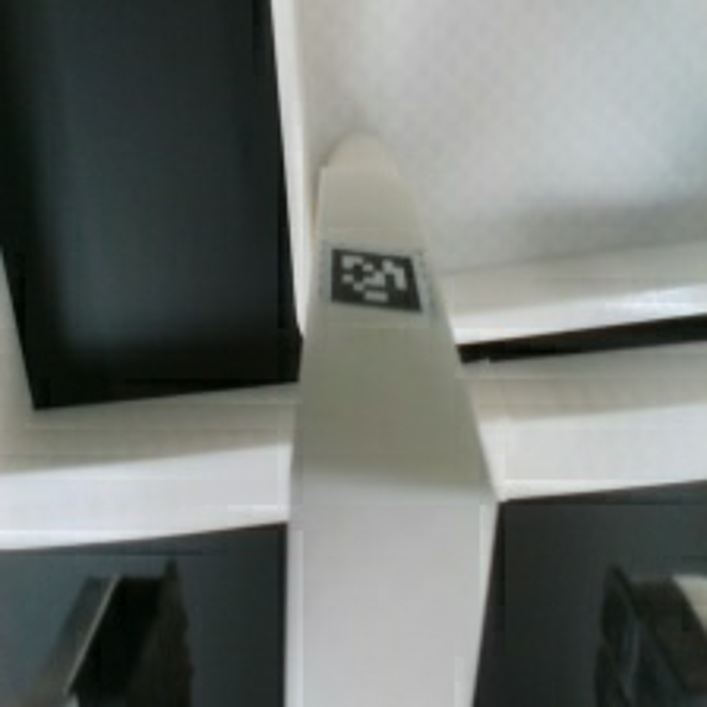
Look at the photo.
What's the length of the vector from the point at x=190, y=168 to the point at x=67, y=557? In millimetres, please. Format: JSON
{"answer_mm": 130}
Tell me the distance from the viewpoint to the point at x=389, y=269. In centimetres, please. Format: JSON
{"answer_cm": 11.9}
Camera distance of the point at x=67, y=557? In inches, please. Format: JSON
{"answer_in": 9.6}
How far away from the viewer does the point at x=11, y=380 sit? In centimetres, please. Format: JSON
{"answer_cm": 20.8}
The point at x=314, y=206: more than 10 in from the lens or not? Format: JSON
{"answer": false}
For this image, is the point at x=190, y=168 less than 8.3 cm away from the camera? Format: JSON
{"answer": false}
